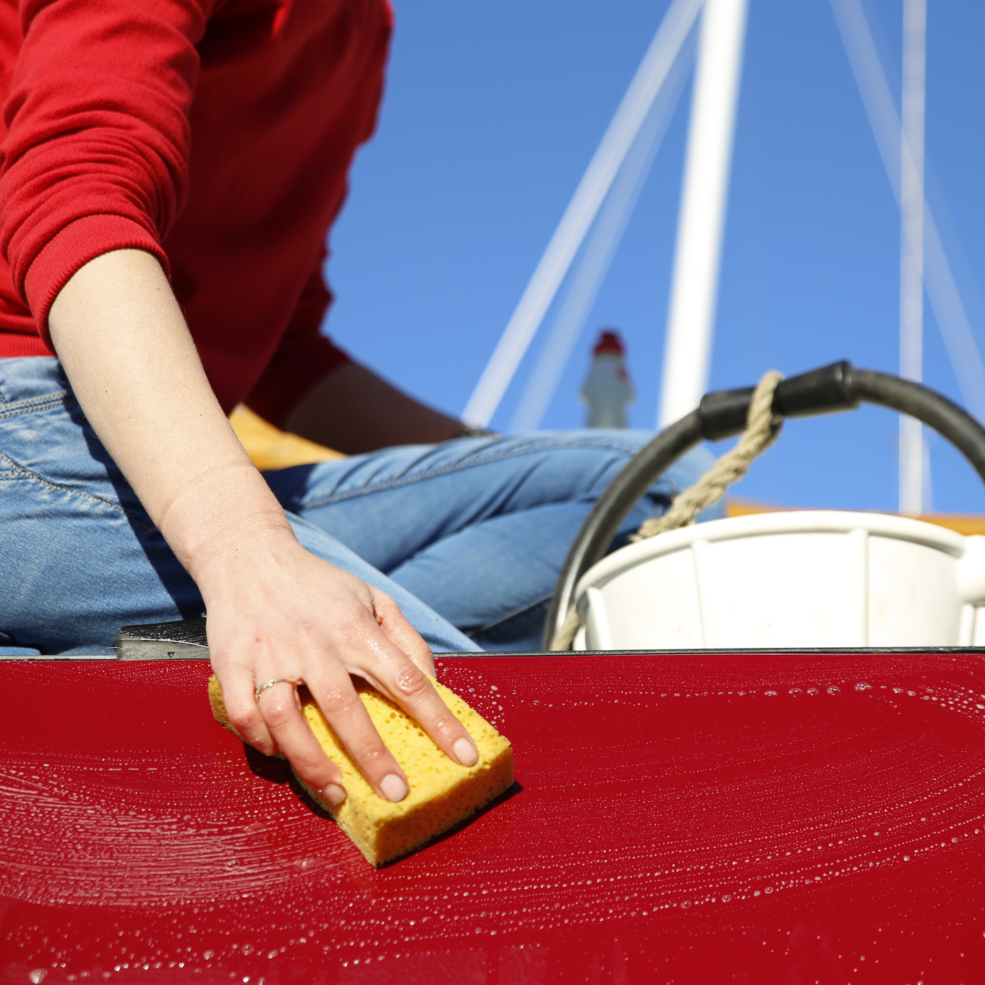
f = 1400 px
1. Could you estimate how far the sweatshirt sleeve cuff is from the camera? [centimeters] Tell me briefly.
The depth is 82.3 centimetres.
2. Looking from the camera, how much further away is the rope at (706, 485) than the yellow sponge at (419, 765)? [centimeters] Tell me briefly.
38.8 centimetres, approximately.
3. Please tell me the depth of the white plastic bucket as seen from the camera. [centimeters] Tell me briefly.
95.0 centimetres or so.
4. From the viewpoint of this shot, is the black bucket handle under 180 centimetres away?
yep
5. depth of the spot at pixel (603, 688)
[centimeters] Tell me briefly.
Approximately 74.6 centimetres.
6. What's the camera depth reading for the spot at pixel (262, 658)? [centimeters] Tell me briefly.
That's 67.5 centimetres.
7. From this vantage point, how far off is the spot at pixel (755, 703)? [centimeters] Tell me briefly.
I'd estimate 73.8 centimetres.
